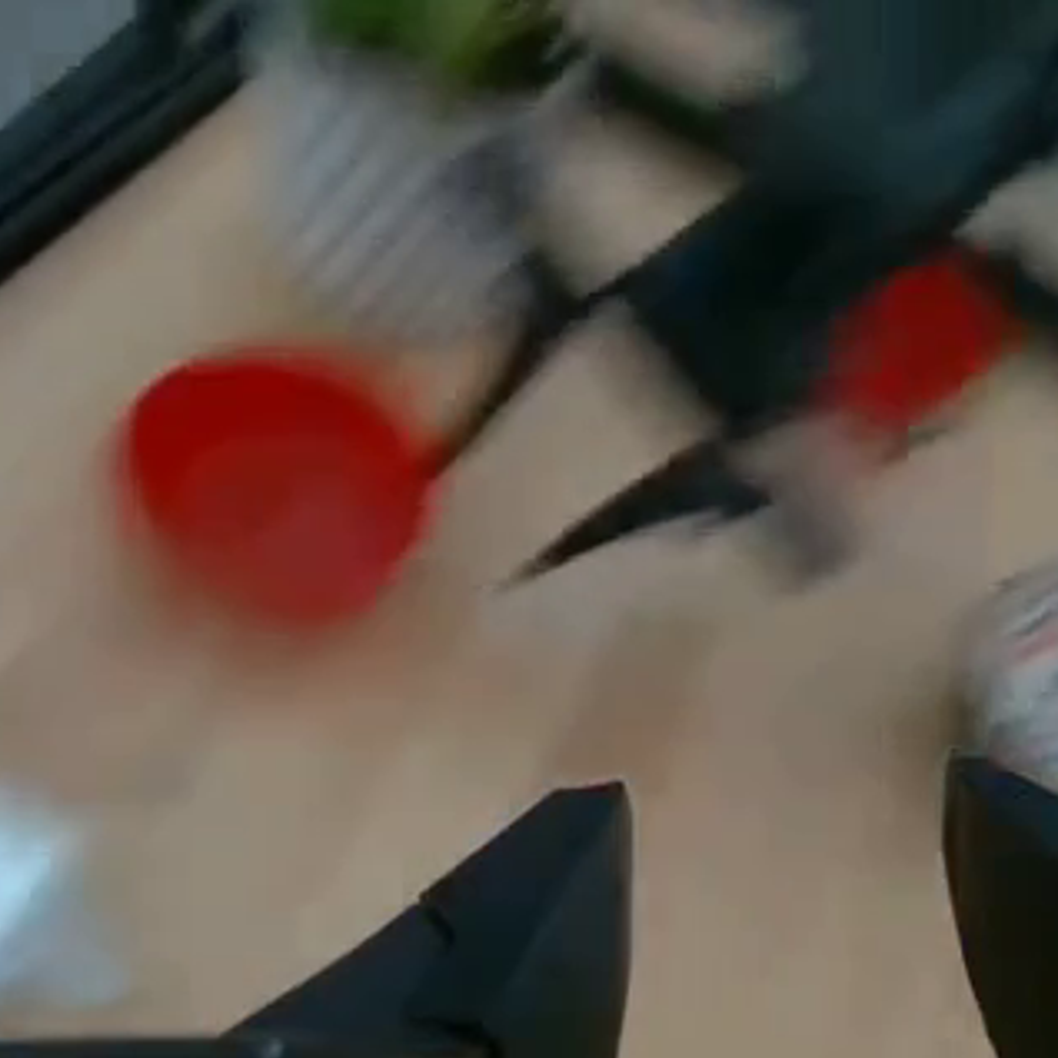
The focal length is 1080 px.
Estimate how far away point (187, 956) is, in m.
0.349
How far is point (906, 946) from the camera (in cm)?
43.1
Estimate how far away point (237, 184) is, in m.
0.536
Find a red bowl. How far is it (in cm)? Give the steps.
Location: (274, 464)
Endpoints: (199, 360), (363, 606)
Span in the image = √((363 - 199)² + (606 - 360)²) = 296 px
Real span ≈ 11.8 cm
Depth = focal length · real span / span in the image = 1080 · 11.8 / 296 = 43.1 cm
